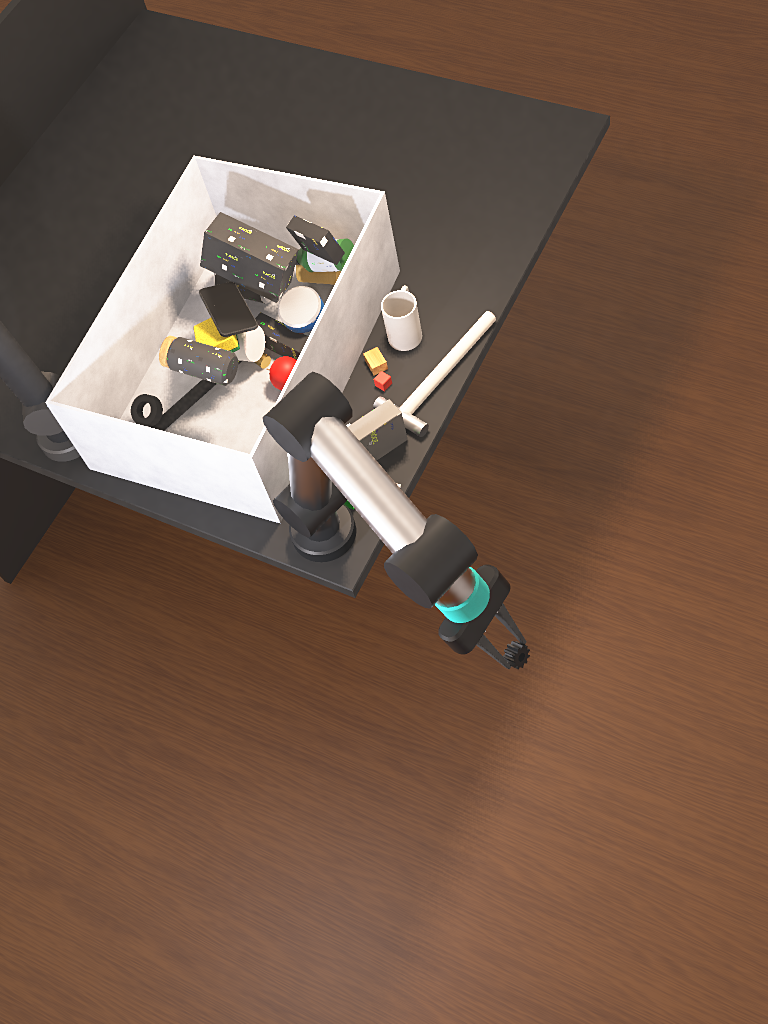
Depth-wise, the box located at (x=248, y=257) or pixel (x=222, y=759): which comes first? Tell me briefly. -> The box located at (x=248, y=257), I think.
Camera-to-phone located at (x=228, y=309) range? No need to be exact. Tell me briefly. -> Roughly 222 centimetres.
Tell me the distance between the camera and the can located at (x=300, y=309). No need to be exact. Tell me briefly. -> The can located at (x=300, y=309) sits about 228 centimetres away.
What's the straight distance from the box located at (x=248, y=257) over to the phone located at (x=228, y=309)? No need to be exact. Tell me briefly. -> 10 centimetres or so.
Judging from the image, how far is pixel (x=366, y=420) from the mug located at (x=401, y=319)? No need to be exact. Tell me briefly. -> They're about 22 centimetres apart.
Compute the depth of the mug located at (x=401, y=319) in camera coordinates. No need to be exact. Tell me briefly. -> The camera is 223 centimetres from the mug located at (x=401, y=319).
